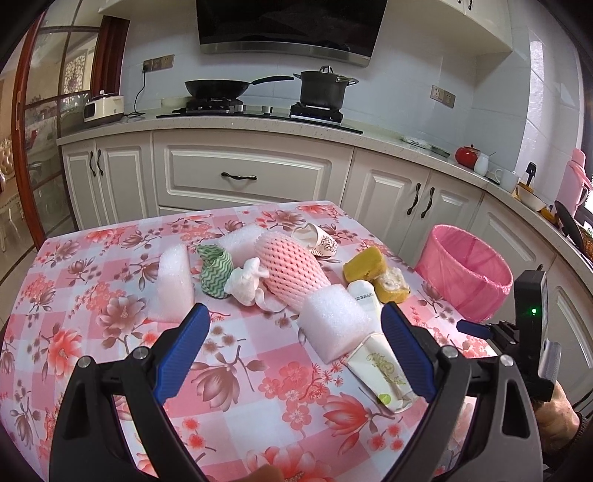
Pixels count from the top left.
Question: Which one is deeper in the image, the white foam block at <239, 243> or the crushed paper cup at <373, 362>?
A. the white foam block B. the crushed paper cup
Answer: A

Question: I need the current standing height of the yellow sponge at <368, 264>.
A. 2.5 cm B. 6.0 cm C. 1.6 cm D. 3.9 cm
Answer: B

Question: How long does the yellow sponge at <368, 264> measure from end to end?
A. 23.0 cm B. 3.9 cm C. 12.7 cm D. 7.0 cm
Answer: D

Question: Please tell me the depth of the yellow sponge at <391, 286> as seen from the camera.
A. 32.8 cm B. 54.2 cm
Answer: A

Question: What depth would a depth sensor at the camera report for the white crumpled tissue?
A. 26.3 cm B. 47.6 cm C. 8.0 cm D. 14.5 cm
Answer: A

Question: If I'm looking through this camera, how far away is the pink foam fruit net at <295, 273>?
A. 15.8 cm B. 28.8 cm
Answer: B

